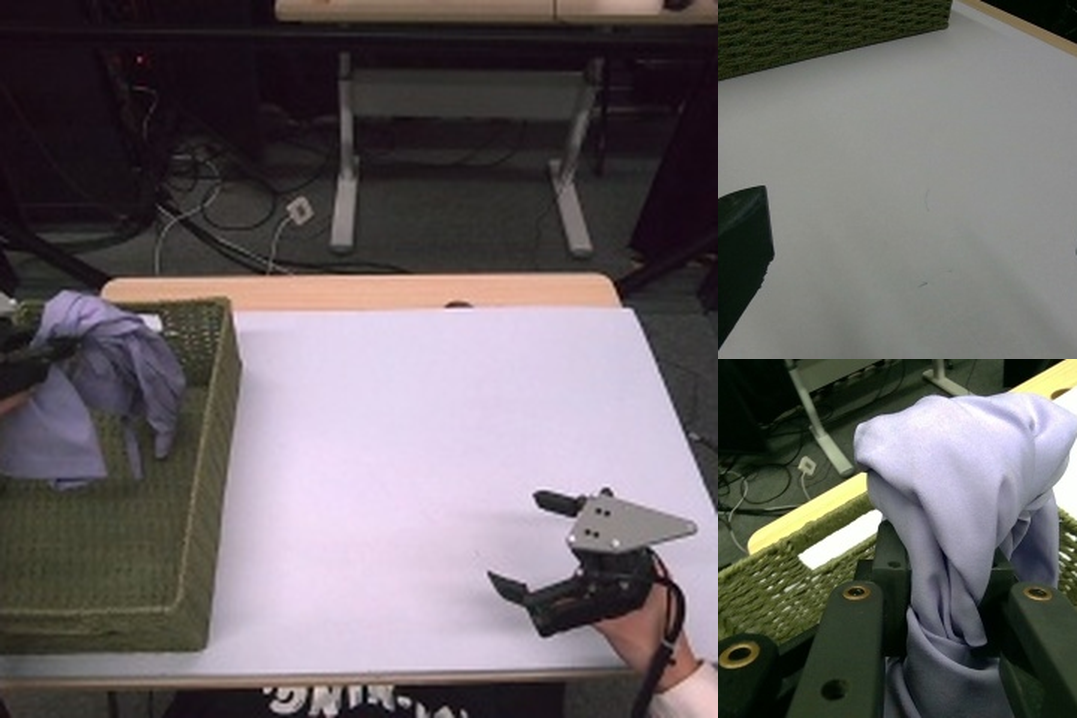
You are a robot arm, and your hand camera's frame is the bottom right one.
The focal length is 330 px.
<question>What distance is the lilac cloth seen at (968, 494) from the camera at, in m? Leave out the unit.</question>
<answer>0.079</answer>
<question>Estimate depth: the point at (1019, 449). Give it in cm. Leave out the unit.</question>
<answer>8.3</answer>
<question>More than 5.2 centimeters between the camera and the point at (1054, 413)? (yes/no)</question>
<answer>Yes</answer>
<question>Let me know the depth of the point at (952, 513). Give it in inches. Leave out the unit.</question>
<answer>3.1</answer>
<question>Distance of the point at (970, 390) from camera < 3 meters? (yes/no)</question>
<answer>Yes</answer>
